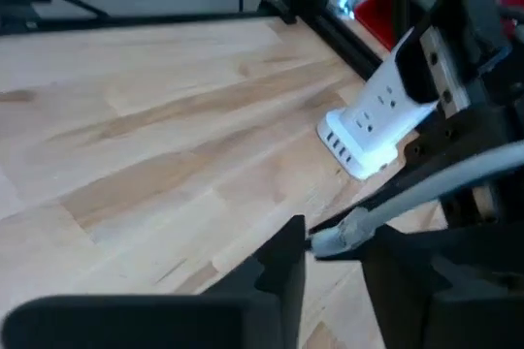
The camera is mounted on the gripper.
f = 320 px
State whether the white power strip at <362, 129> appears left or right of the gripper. right
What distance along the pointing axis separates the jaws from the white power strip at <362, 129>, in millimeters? Looks like 237 millimeters.
